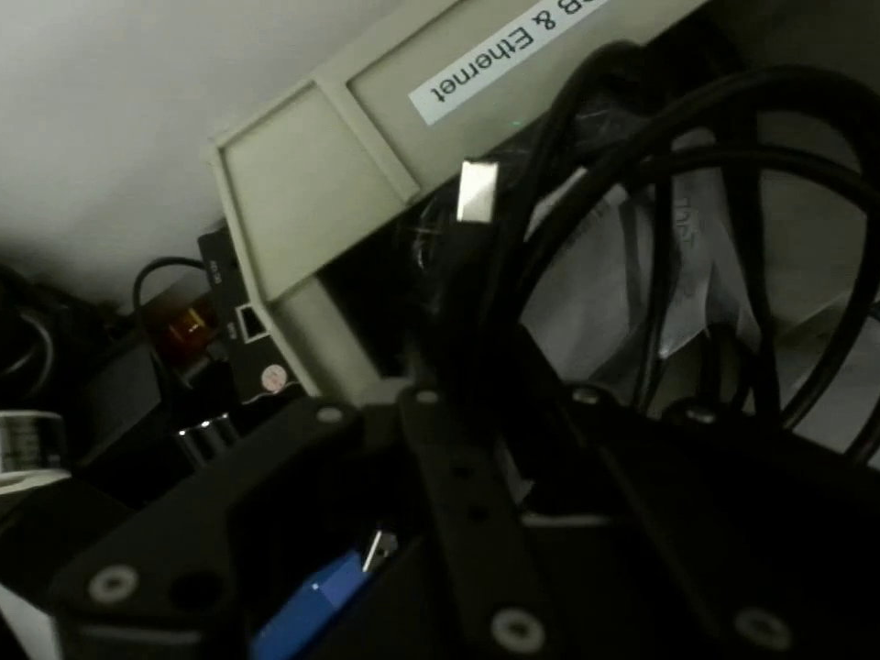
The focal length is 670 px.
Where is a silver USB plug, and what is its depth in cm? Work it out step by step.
Location: (476, 191)
Edges: (473, 222), (480, 161)
Size in the image = √((480 - 473)² + (222 - 161)²) = 61 px
Actual size ≈ 1.4 cm
Depth = focal length · actual size / size in the image = 670 · 1.4 / 61 = 15.4 cm
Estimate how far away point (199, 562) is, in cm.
8.5
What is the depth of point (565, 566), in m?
0.09
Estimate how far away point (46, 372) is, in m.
0.23
